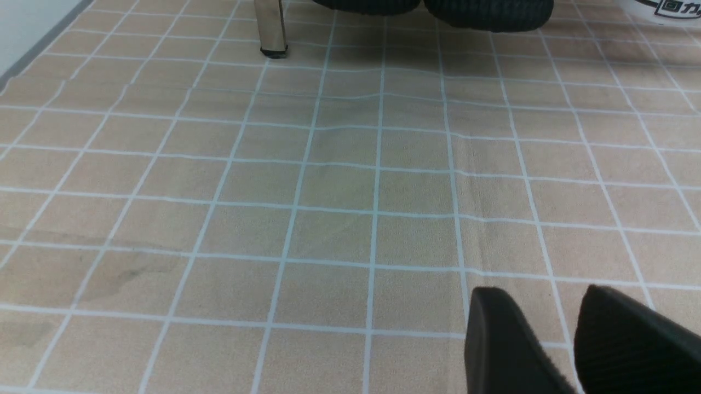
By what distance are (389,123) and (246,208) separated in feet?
0.41

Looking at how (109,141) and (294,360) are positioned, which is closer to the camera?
(294,360)

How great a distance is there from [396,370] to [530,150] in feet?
0.62

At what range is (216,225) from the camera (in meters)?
0.28

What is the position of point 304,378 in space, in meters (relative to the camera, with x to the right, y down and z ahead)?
(-0.021, 0.079, 0.221)

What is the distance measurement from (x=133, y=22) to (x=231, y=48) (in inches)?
4.17

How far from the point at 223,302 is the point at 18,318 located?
96 millimetres

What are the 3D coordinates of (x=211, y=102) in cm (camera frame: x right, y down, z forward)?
(-10.5, -7.5, 36.9)

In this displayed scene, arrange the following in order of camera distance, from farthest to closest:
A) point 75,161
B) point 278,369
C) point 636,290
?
point 75,161 > point 636,290 > point 278,369

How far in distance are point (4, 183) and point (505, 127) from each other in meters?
0.33

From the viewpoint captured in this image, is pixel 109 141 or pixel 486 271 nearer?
pixel 486 271

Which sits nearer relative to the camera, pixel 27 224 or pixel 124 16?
pixel 27 224

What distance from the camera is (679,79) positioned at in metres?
0.41

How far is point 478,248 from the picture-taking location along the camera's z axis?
0.28 metres

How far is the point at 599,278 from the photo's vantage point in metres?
0.26

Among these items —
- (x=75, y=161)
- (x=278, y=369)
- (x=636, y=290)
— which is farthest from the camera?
(x=75, y=161)

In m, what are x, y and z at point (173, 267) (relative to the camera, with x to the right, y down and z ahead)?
(-0.094, 0.034, 0.262)

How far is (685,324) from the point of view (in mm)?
246

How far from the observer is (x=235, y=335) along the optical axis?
0.23 metres

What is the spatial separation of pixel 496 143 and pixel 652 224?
10.7cm

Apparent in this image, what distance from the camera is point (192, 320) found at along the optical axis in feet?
0.79

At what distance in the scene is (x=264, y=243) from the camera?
0.28 m

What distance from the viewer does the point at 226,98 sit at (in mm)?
373
